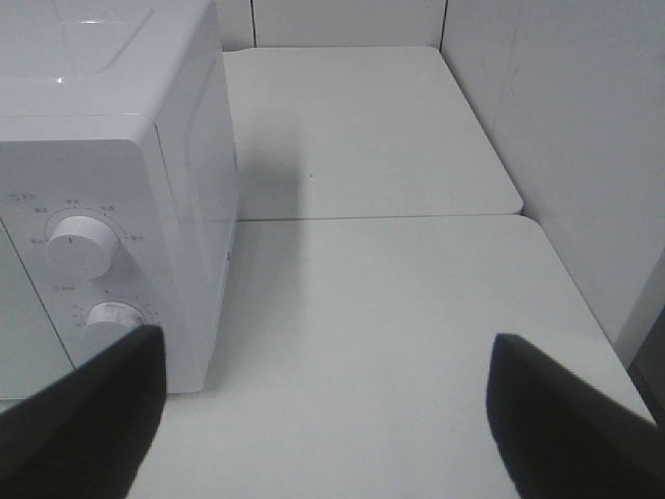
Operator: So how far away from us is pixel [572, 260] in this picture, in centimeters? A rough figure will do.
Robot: Around 54 cm
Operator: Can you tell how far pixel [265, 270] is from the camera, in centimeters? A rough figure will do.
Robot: Around 55 cm
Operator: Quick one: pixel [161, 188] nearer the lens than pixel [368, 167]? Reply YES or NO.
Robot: YES
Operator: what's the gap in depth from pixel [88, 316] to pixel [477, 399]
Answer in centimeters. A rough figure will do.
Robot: Around 8 cm
